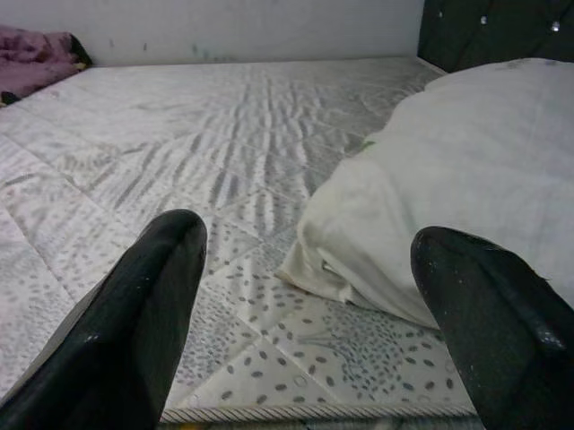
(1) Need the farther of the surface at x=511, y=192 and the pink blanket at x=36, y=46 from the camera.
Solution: The pink blanket at x=36, y=46.
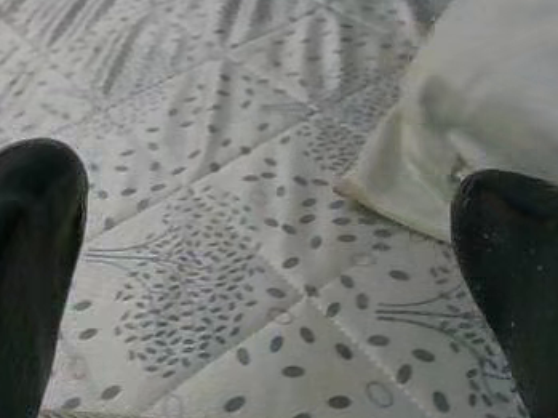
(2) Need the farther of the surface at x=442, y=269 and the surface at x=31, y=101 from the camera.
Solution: The surface at x=31, y=101.
